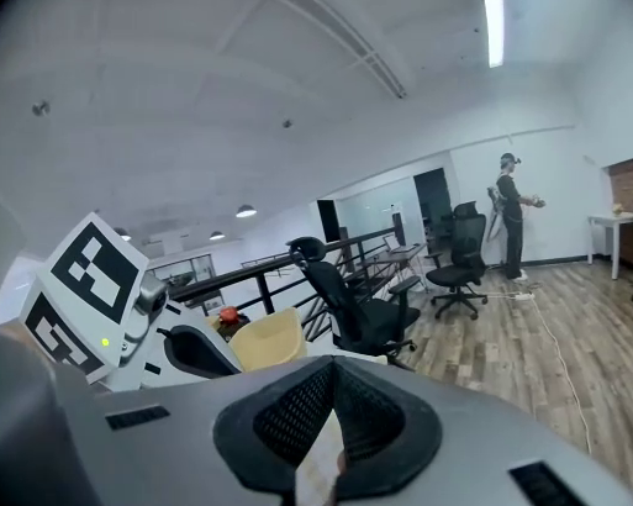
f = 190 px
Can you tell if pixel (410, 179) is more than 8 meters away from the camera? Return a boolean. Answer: False
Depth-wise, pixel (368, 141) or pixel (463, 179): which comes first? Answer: Pixel (463, 179).
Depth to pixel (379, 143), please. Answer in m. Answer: Roughly 3.21 meters.
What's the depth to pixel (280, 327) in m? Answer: Roughly 0.32 meters.
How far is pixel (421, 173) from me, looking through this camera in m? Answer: Roughly 4.38 meters.
